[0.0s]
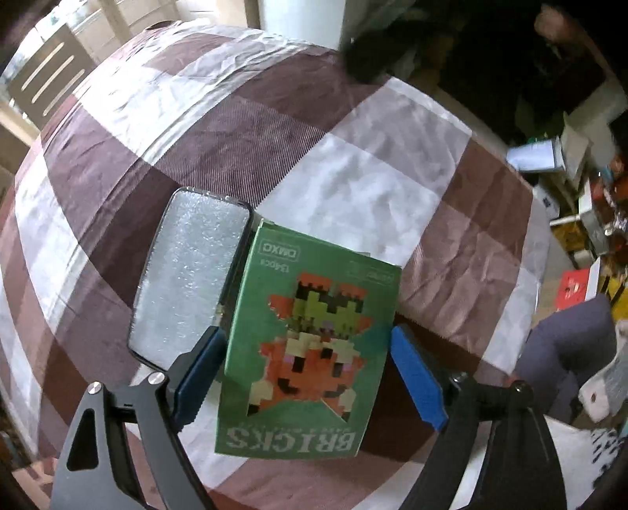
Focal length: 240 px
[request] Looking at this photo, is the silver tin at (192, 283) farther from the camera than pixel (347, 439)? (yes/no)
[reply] yes
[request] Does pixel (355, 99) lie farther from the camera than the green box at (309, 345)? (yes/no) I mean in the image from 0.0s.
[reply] yes
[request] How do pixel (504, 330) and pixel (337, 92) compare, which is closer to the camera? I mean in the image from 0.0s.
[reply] Pixel (504, 330) is closer to the camera.
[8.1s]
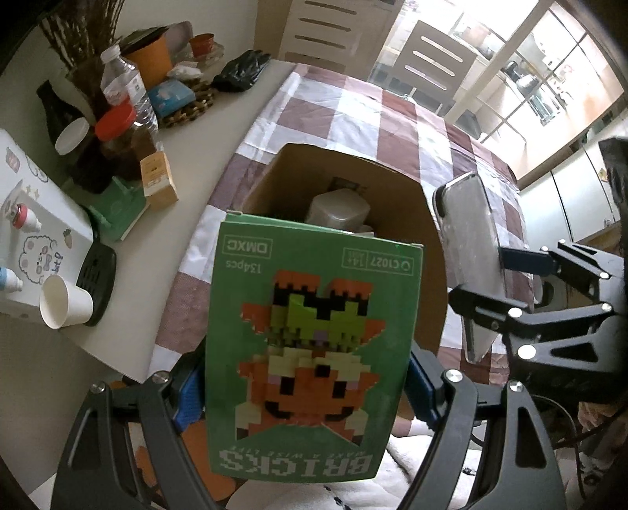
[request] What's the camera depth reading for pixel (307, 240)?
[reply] The camera is 8.5 cm from pixel (307, 240).
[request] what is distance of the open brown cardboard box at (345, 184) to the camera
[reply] Depth: 24.9 cm.
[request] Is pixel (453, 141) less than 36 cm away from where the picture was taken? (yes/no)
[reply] no
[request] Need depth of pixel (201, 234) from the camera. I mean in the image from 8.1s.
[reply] 32.7 cm.
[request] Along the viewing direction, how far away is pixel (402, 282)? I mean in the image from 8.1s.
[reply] 8.7 cm from the camera.
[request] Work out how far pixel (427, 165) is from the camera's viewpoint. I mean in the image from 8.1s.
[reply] That's 46.4 cm.
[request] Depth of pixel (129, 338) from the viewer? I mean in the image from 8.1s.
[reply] Its depth is about 26.9 cm.
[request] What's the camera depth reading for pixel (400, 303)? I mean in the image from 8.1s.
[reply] Depth: 8.7 cm.
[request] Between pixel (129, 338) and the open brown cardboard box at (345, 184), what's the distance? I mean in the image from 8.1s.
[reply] The distance is about 35.9 cm.
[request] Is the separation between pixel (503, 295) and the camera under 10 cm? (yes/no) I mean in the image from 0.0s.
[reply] no
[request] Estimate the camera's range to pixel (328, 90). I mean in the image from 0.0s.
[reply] Roughly 18.8 cm.
